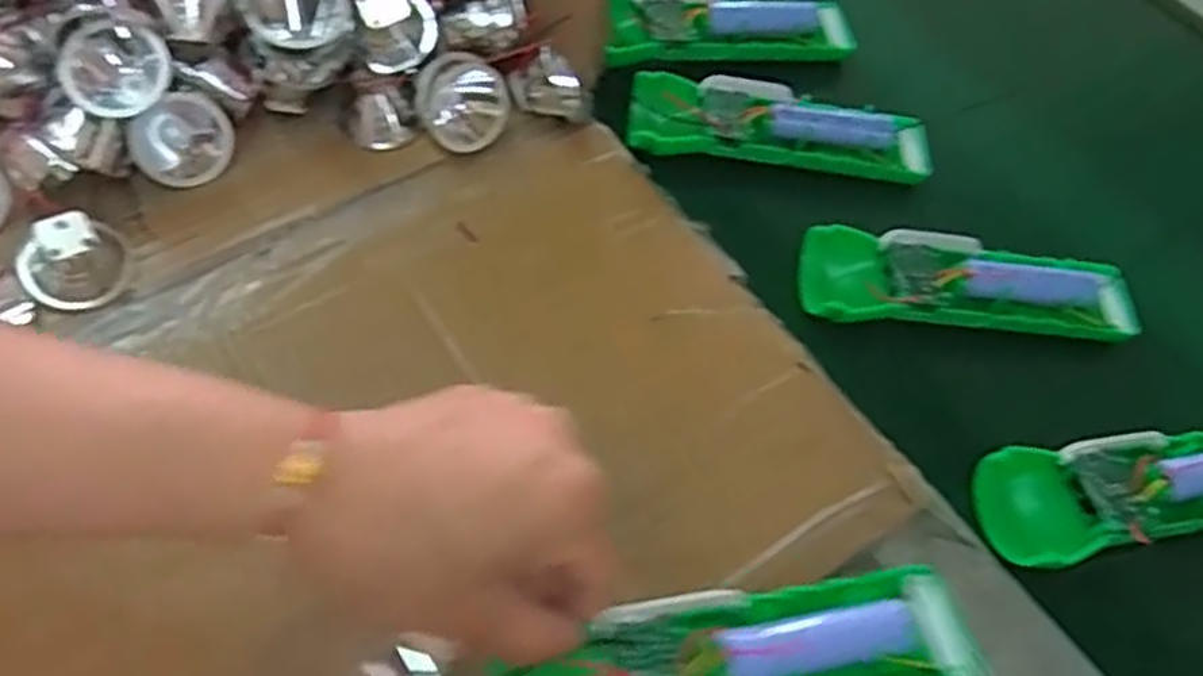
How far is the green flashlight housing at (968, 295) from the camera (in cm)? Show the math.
Opposite edges: (797, 269), (1130, 293)
Physical size ~ 16.2 cm
Size in pixels = sqrt((1130 - 797)**2 + (293 - 269)**2) = 334 px
Focal length ~ 940 px
Distance from the camera = focal length * physical size / size in pixels = 940 * 16.2 / 334 = 45.6 cm
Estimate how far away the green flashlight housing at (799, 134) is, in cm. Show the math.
Opposite edges: (628, 108), (928, 142)
Physical size ~ 16.3 cm
Size in pixels = sqrt((928 - 628)**2 + (142 - 108)**2) = 302 px
Distance from the camera = focal length * physical size / size in pixels = 940 * 16.3 / 302 = 50.7 cm
